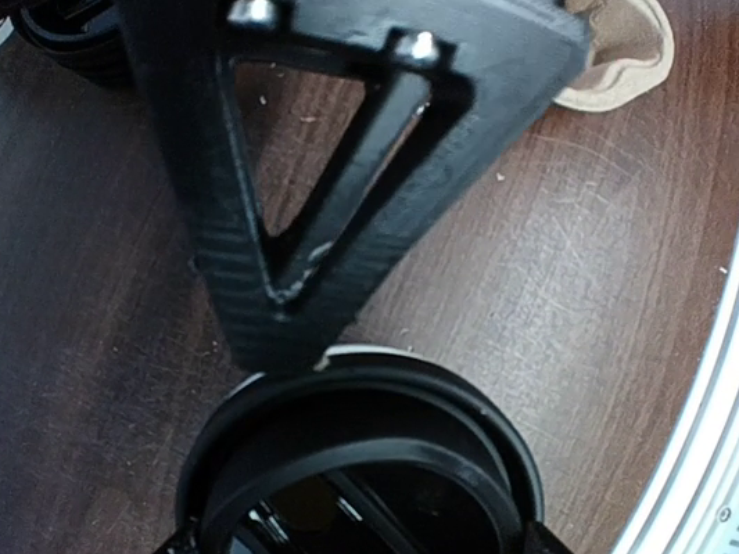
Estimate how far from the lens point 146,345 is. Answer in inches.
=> 8.0
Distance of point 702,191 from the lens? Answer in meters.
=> 0.225
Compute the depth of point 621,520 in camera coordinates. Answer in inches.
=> 8.4
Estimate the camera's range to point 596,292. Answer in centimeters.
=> 21.8
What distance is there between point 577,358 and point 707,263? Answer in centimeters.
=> 10.5
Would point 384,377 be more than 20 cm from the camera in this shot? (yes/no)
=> no
